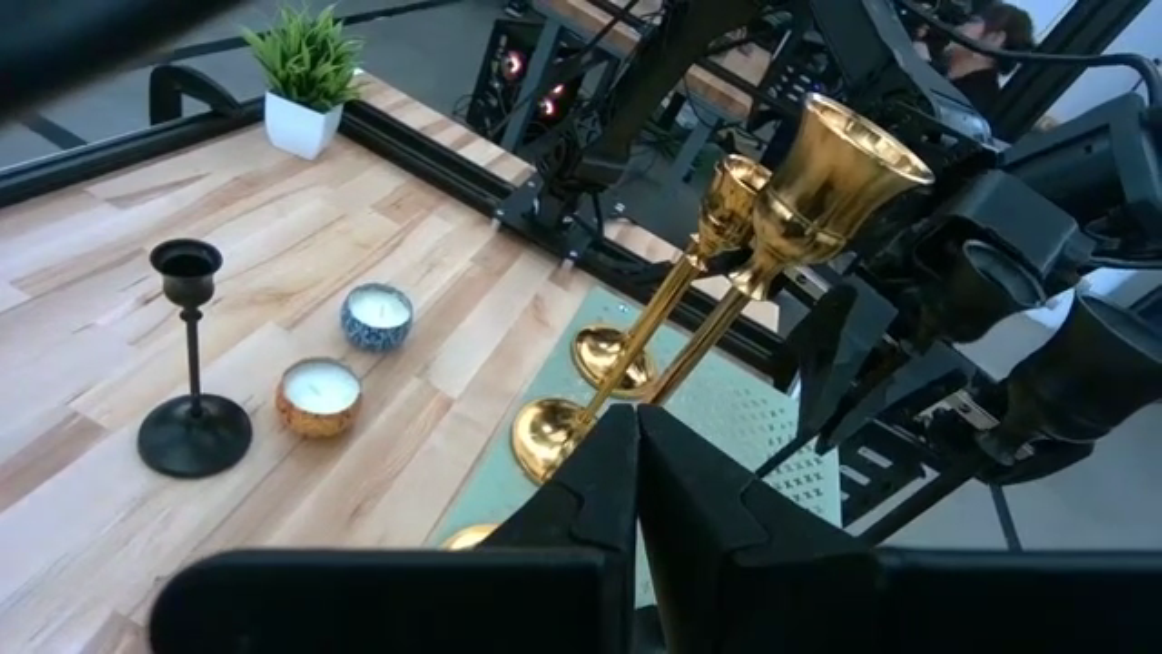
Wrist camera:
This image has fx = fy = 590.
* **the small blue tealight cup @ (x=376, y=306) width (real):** 6 centimetres
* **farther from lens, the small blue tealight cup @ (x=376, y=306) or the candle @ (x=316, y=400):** the small blue tealight cup
